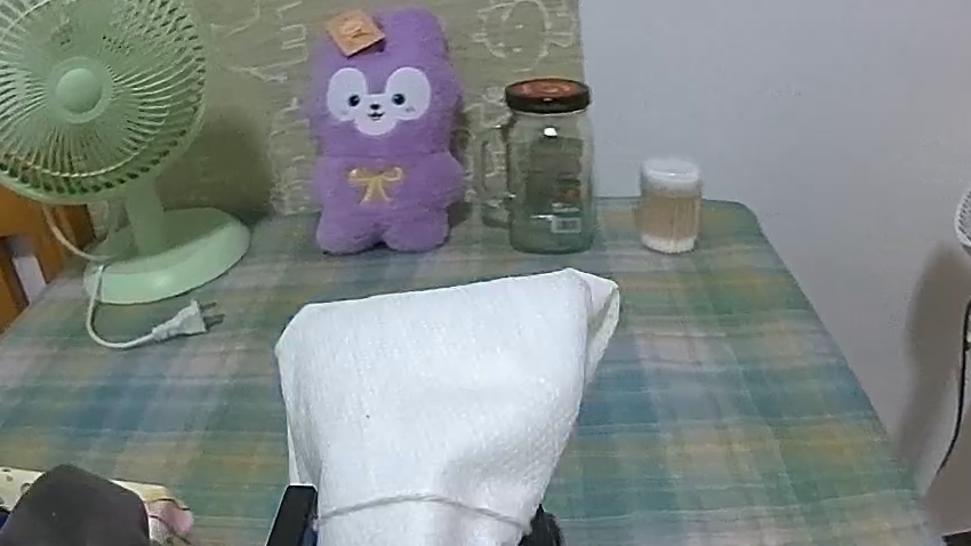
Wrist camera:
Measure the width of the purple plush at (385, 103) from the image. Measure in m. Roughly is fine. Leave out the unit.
0.12
